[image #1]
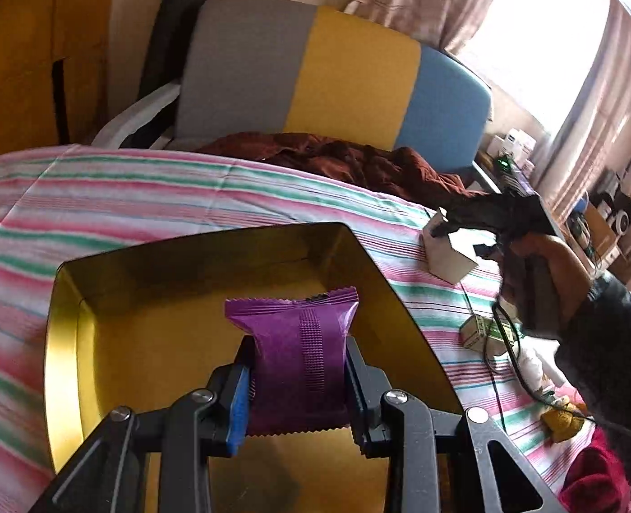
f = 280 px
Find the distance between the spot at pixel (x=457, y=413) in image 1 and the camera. I'd say 17.0 cm.
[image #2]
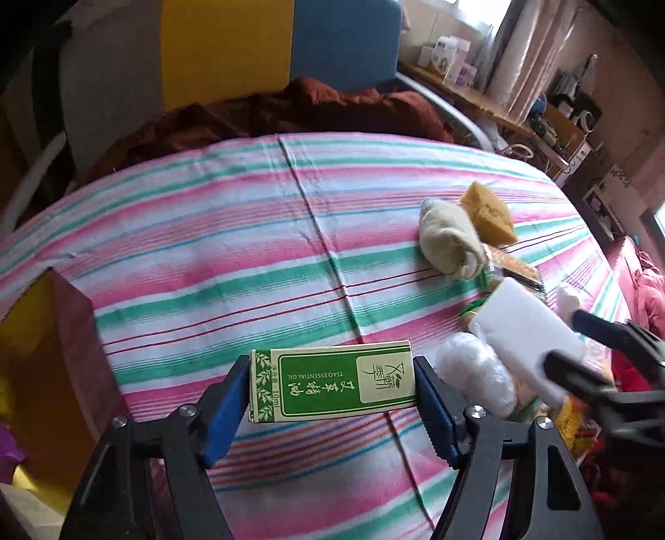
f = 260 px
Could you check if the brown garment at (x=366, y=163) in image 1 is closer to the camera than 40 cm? no
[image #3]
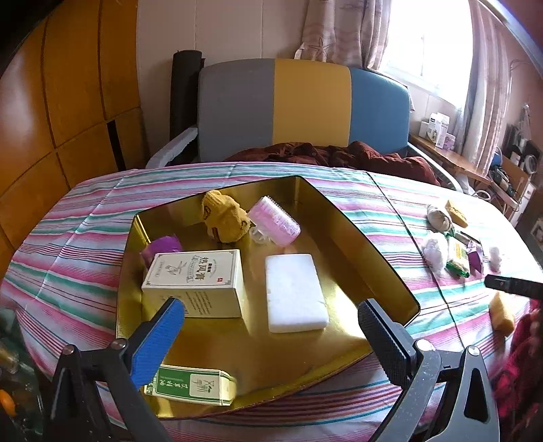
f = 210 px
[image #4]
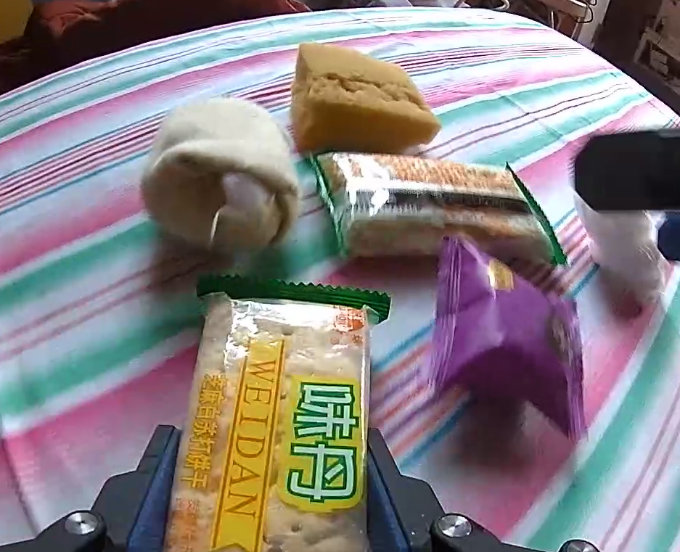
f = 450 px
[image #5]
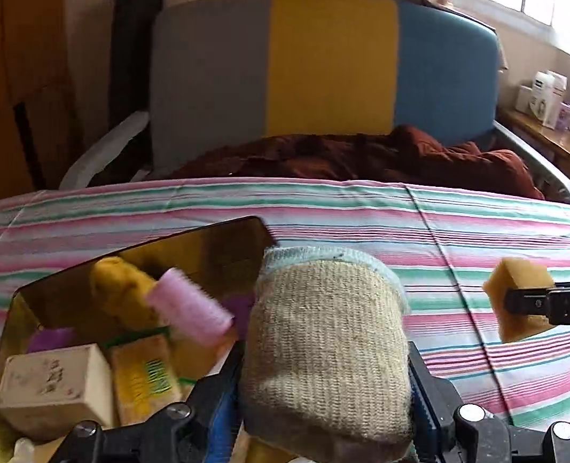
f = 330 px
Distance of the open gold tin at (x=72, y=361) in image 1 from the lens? Looks like 14.6 cm.
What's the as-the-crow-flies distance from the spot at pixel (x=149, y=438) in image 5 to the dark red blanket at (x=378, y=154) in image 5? Approximately 81.3 cm.
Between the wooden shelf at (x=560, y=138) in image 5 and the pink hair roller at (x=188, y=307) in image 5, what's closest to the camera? the pink hair roller
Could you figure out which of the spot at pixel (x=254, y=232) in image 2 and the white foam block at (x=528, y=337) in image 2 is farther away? The spot at pixel (x=254, y=232) in image 2 is more distant.
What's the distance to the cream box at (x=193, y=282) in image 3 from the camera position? 18.0 cm, roughly.
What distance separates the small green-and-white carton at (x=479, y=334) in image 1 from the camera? Around 26.6 cm.
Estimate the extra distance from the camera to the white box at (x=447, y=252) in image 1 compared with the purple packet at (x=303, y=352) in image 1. About 23.6 cm.
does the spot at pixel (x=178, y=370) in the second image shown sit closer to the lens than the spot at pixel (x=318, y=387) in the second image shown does no
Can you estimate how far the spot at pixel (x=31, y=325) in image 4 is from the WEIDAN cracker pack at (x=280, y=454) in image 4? About 10.3 cm apart.
